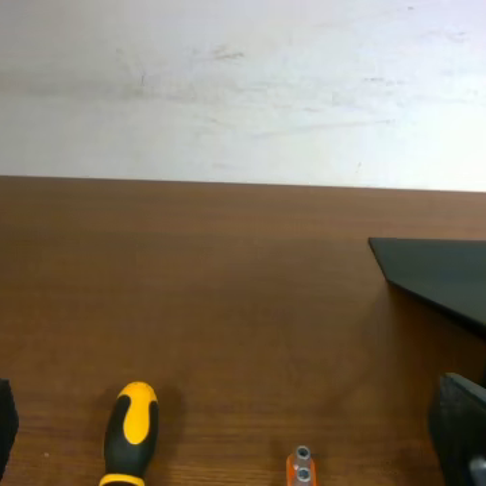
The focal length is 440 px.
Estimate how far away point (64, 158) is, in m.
0.620
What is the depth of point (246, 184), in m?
0.627
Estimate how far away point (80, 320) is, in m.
0.372
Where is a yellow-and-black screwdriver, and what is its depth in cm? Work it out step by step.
Location: (132, 425)
Opposite edges: (105, 432), (156, 438)
Size in pixels = √((156 - 105)² + (438 - 432)²) = 51 px
Actual size ≈ 2.9 cm
Depth = focal length × actual size / size in pixels = 440 × 2.9 / 51 = 25.0 cm
